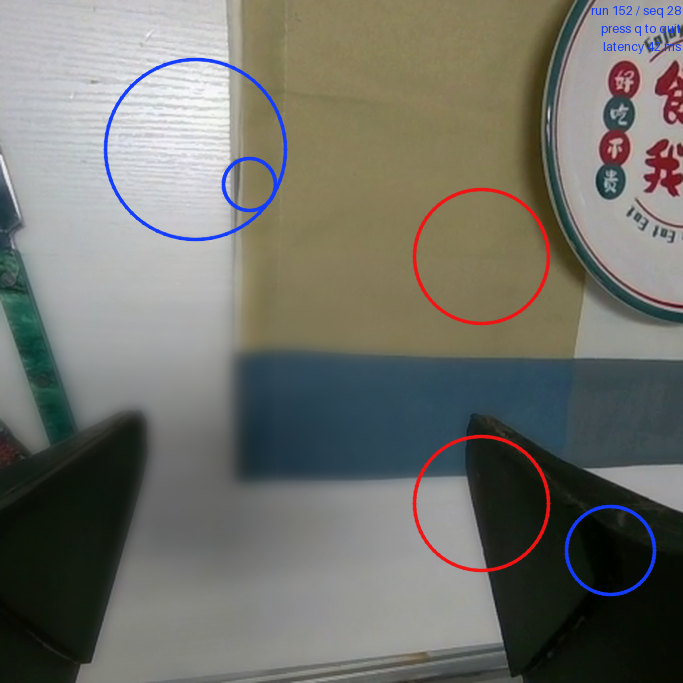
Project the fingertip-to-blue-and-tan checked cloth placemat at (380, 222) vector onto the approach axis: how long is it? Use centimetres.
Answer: 14.7
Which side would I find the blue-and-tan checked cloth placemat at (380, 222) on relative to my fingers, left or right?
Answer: right
